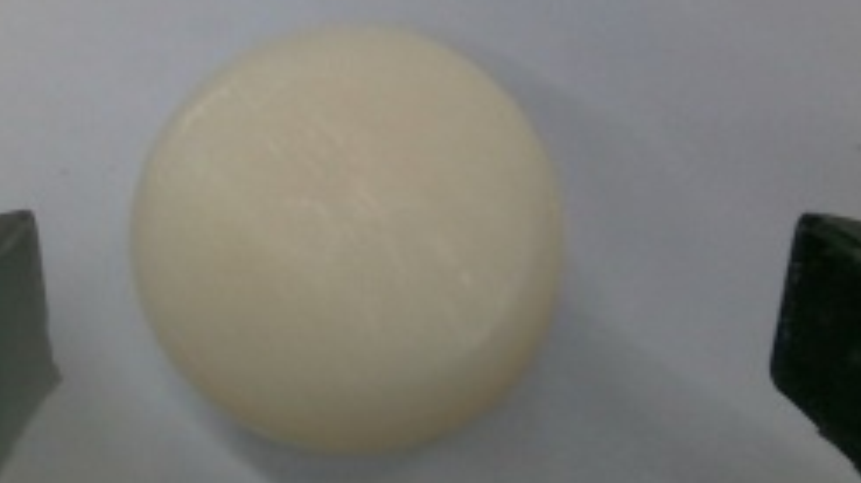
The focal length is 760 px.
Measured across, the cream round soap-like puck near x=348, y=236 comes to 6.3 centimeters.
